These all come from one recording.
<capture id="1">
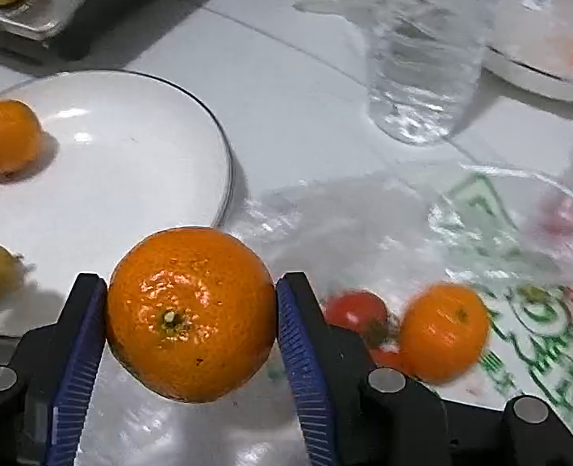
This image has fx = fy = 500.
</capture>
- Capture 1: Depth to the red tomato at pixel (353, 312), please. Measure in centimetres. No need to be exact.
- That's 20 cm.
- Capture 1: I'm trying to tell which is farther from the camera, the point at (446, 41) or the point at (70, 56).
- The point at (70, 56), by depth.
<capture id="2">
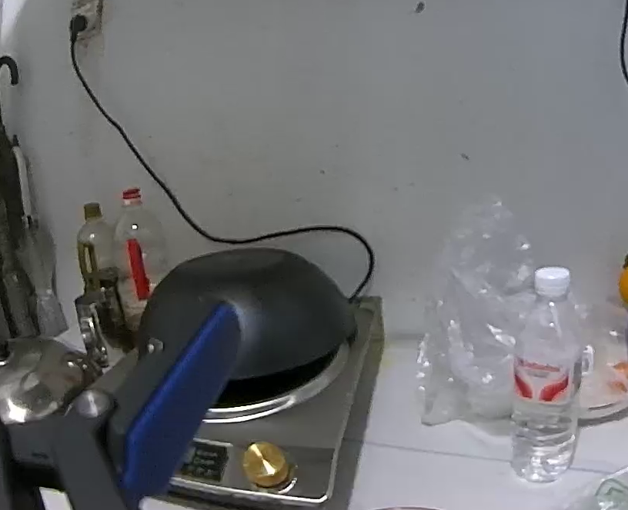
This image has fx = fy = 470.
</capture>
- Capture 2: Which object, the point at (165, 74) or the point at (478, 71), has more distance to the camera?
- My answer is the point at (165, 74).
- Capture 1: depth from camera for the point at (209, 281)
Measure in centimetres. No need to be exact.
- The point at (209, 281) sits about 11 cm away.
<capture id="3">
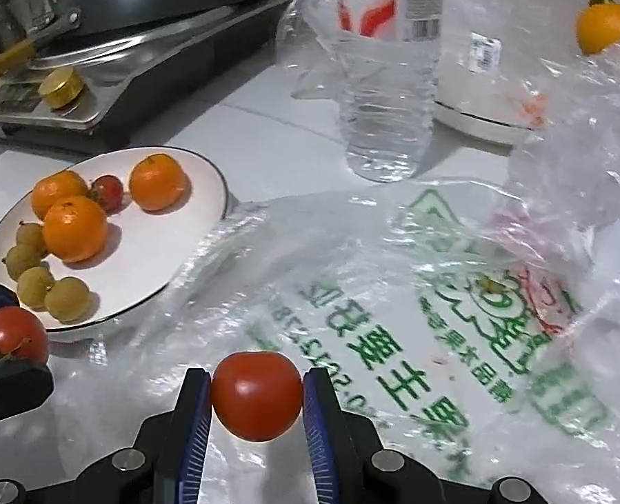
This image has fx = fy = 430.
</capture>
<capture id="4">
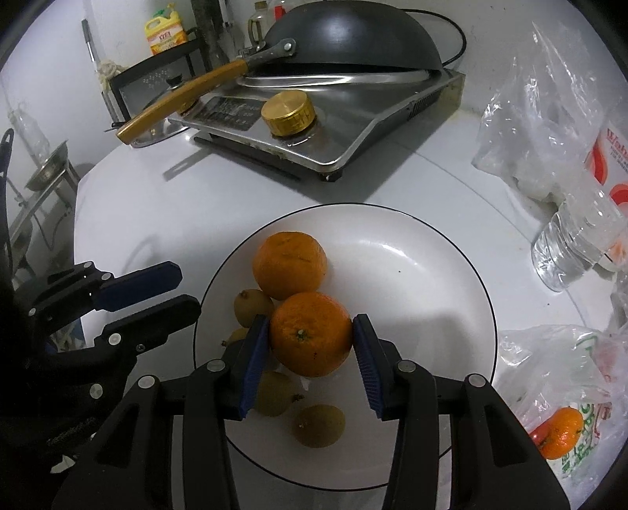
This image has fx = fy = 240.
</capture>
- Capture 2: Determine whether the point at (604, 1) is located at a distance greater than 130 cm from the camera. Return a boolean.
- false
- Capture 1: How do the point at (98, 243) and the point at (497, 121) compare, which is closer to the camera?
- The point at (98, 243) is nearer.
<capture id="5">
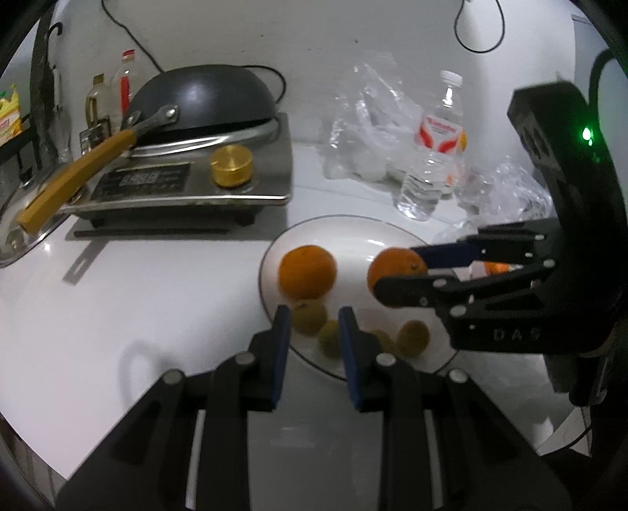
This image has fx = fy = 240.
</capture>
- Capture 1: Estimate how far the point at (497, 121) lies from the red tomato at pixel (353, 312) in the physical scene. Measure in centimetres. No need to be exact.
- Around 19 cm.
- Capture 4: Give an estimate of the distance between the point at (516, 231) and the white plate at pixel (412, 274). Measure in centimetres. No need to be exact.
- Approximately 15 cm.
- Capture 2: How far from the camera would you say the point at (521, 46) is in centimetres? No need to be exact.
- About 60 cm.
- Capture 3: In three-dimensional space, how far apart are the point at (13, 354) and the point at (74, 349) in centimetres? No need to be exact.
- It comes to 12 cm.
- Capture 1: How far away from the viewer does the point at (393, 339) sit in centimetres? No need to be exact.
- Roughly 20 cm.
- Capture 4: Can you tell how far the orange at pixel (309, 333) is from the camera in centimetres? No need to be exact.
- About 10 cm.
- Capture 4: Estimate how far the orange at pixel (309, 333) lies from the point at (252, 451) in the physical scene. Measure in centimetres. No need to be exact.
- It comes to 7 cm.
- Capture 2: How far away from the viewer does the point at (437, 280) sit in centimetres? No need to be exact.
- 55 cm, roughly.
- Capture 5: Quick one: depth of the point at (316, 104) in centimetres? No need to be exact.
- I'd say 52 cm.
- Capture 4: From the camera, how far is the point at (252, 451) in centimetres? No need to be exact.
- It's roughly 9 cm from the lens.
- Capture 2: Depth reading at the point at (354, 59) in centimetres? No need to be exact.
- Estimated at 68 cm.
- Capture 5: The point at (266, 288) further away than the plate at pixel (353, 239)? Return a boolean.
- false
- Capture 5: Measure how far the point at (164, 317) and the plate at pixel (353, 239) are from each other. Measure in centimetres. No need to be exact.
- I get 20 cm.
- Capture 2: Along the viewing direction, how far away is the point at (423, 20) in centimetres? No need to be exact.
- 64 cm.
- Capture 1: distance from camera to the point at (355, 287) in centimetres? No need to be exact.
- Maybe 23 cm.
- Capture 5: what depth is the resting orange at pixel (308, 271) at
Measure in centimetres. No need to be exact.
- Estimated at 17 cm.
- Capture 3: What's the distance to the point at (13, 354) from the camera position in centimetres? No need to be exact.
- I'd say 10 cm.
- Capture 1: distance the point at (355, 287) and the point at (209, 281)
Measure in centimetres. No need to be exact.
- Around 13 cm.
